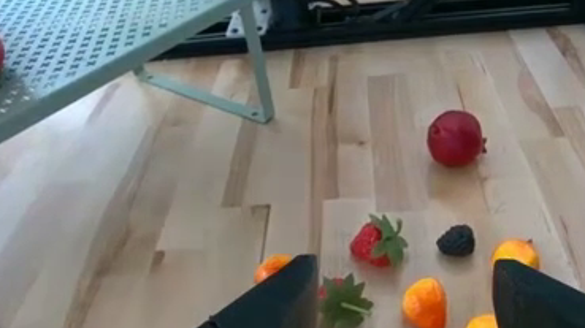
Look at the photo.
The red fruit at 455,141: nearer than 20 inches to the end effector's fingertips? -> yes
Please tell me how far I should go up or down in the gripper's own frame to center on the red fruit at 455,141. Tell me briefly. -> Move the gripper 2.1 inches down.
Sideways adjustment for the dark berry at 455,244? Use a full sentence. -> Lining my fingers up with the dark berry at 455,244 takes a sideways move of 2.2 inches to the right.
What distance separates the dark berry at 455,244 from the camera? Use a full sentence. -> Looking through the camera, the dark berry at 455,244 is about 14.3 inches away.
